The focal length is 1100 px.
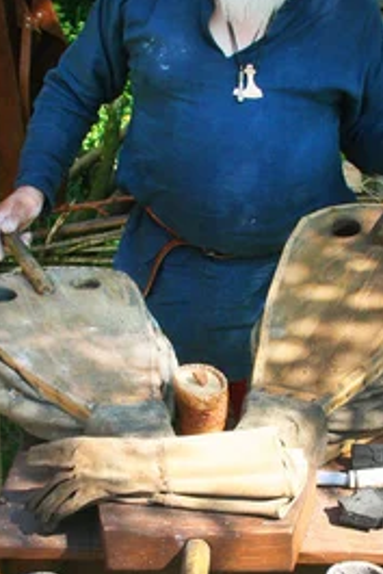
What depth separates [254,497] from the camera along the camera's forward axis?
193 cm

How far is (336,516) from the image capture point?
2.12 metres

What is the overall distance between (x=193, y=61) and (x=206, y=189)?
29 centimetres

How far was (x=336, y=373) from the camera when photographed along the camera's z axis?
86.7 inches

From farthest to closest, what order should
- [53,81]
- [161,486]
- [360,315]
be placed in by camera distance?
[53,81] → [360,315] → [161,486]

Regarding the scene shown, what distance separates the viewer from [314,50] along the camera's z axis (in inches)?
102

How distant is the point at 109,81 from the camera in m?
2.84

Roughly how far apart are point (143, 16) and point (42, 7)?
1.27 meters

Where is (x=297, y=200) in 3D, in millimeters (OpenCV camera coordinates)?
(251, -203, 2621)

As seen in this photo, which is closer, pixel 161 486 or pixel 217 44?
pixel 161 486

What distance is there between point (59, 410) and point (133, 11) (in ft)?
3.36

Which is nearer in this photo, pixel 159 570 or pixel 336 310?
pixel 159 570

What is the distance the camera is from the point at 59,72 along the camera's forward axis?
111 inches

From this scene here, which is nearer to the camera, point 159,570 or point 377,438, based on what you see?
point 159,570

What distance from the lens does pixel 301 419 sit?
82.5 inches

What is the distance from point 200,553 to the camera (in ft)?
6.11

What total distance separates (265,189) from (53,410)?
2.51 ft

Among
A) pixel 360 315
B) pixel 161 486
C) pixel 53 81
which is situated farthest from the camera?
pixel 53 81

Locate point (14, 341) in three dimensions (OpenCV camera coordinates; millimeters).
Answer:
(-366, 113, 2277)

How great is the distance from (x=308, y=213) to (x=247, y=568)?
3.23ft

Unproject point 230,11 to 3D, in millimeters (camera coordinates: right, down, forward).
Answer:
(90, -625, 2577)

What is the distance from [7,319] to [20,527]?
1.50 feet

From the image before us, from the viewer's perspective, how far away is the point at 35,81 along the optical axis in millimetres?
3891
